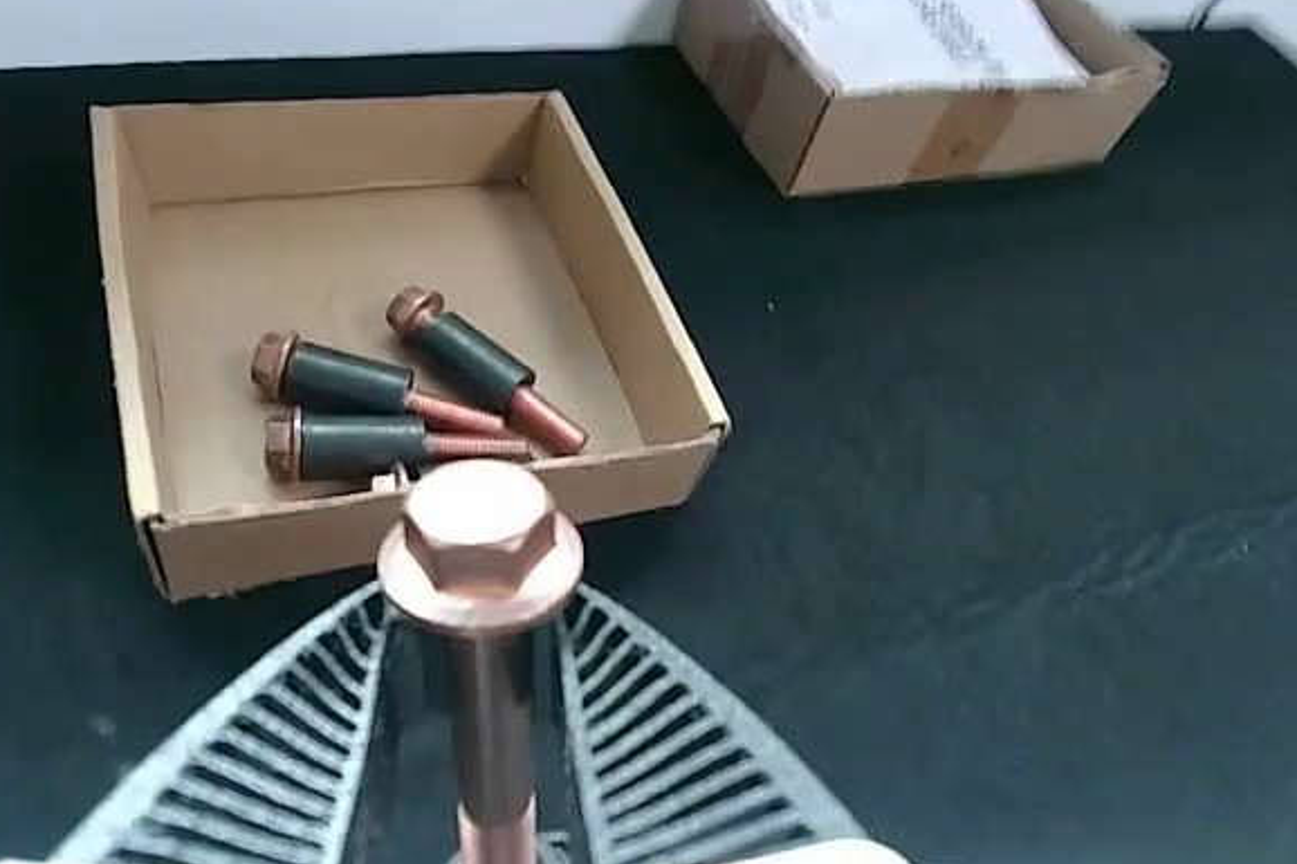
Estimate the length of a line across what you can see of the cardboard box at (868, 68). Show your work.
Real size ≈ 20.5 cm
Edges: (694, 68), (1167, 68)
Size in the image = 1167 − 694 = 473 px
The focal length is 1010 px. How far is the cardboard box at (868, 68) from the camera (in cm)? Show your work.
Distance = focal length × real size ÷ size in the image = 1010 × 20.5 ÷ 473 = 43.8 cm
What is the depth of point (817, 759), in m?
0.277
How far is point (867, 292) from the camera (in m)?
0.403
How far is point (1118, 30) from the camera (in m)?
0.455
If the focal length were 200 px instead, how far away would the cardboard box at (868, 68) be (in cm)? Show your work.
Distance = focal length × real size ÷ size in the image = 200 × 20.5 ÷ 473 = 8.7 cm
